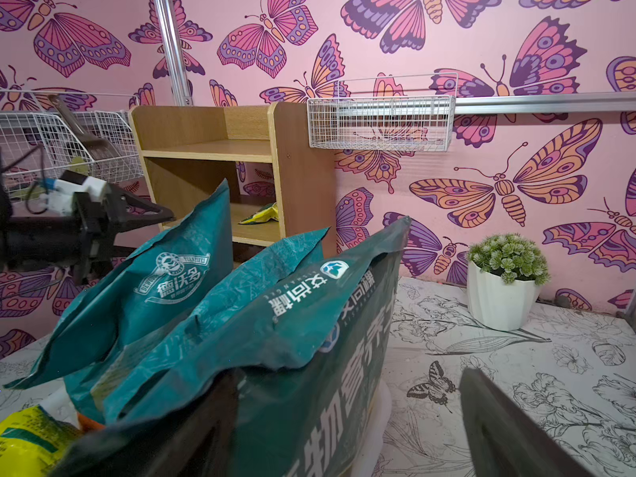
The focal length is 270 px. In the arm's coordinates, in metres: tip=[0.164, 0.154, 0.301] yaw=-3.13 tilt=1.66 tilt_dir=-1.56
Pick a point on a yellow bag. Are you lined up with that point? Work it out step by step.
Yellow bag: pixel (33, 452)
Where the gripper would land if lowered straight down: below the picture
Error right in the picture ≈ -0.242 m
Error up in the picture ≈ 0.059 m
Picture right, in the arm's axes = (cos(yaw), sin(yaw)) = (cos(-3.13), sin(-3.13)) = (-1.000, -0.012)
Picture up, in the arm's axes = (-sin(yaw), cos(yaw)) = (0.012, -1.000)
Move = error right * picture right + error up * picture up = -0.242 * (-1.000, -0.012) + 0.059 * (0.012, -1.000) = (0.243, -0.056) m
Target = tip + move = (0.164, 0.154) + (0.243, -0.056) = (0.407, 0.098) m
Length of the move = sqrt(0.243^2 + (-0.056)^2) = 0.249 m
Lined up (within 0.02 m)? 0.249 >= 0.02, so no
